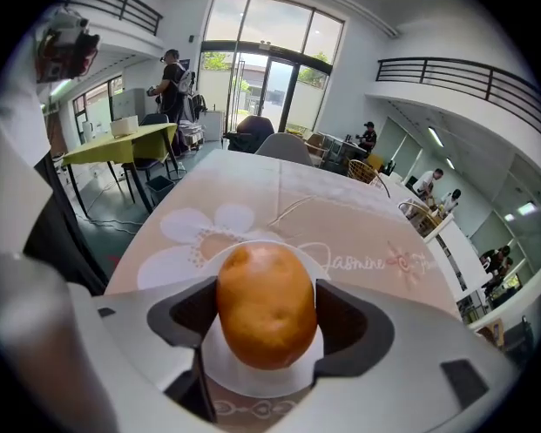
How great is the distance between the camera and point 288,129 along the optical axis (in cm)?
343.2

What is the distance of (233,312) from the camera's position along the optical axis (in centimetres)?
6.3

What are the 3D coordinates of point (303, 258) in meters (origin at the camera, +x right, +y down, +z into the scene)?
(0.042, 0.053, 0.158)

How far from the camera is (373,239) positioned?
0.217 m

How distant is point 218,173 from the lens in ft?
0.899

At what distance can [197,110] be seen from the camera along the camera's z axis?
2.368m

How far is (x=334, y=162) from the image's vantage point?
2886 mm

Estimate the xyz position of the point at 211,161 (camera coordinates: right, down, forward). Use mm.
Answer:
(-158, -146, 317)

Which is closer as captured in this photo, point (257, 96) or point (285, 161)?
point (285, 161)

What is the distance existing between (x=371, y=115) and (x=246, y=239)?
17.229 ft

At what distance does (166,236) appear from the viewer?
14.0cm

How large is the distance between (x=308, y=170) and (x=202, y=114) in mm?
3617

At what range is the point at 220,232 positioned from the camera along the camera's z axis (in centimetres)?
16.4

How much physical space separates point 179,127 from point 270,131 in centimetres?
191.4

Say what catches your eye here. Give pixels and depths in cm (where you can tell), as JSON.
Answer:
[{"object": "food", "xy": [266, 303], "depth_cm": 6.2}, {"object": "plate", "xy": [252, 380]}]

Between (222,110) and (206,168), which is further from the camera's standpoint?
(222,110)

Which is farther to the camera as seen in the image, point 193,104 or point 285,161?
point 193,104

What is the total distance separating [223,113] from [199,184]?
12.253 feet
